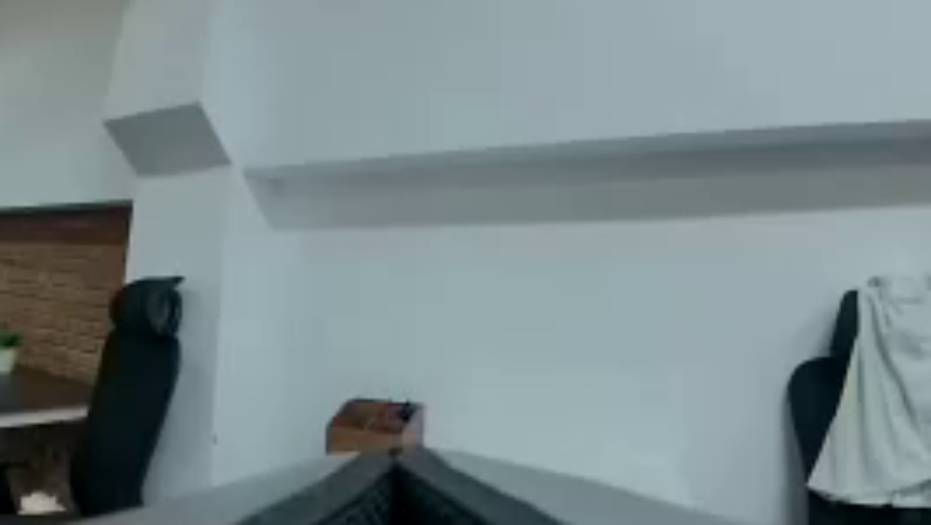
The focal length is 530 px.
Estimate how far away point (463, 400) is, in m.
1.253
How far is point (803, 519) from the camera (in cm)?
88.5
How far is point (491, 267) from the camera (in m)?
1.317
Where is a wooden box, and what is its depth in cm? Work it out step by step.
Position in the image: (376, 425)
Opposite edges: (330, 427), (421, 427)
Size in pixels = 421 − 330 = 91 px
Physical size ≈ 21.6 cm
Distance = focal length × physical size ÷ size in pixels = 530 × 21.6 ÷ 91 = 125.8 cm
